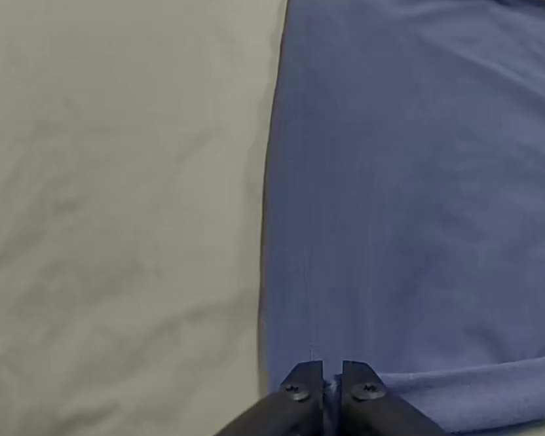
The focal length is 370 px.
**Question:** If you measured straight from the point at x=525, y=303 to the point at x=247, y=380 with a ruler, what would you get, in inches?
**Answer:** 5.4

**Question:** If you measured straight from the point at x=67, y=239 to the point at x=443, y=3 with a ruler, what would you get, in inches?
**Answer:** 15.3

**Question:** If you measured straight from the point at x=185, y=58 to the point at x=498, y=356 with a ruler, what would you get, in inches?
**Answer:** 10.5

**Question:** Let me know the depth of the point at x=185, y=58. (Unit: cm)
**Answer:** 24.8

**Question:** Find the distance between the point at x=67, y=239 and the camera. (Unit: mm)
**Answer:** 165

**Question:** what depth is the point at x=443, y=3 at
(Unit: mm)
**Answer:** 312

